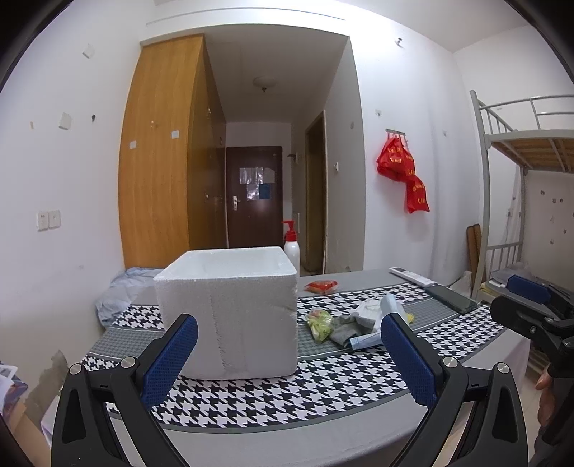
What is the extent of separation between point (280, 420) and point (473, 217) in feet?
8.652

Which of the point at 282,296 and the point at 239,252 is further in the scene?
the point at 239,252

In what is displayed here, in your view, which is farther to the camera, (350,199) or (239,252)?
(350,199)

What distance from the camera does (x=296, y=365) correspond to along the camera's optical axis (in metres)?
0.287

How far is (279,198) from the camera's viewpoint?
402.6 cm

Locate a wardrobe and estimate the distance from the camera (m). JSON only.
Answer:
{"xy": [168, 151], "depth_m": 1.291}

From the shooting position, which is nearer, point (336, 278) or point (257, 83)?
point (336, 278)

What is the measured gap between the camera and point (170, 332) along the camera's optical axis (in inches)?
3.43

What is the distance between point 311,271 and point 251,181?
1.981 m

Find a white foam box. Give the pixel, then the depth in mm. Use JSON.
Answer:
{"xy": [229, 308], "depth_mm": 250}

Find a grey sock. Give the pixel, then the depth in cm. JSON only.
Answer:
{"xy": [345, 327], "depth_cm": 37.6}

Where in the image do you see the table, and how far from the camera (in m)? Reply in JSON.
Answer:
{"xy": [287, 434], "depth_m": 0.186}

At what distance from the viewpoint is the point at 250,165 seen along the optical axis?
380.7 centimetres

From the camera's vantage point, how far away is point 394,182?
1.523m

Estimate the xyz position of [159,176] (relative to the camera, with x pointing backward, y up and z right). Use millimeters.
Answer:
(-1317, 525, -923)

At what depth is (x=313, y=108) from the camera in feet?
8.044

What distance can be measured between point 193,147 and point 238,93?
167.9 cm

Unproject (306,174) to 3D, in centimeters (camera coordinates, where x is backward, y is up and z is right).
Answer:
(-297.2, 105.4, 25.0)

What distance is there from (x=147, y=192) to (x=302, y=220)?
2388mm

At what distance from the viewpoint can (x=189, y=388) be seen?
0.248 m

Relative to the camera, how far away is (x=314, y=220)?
3.015 meters
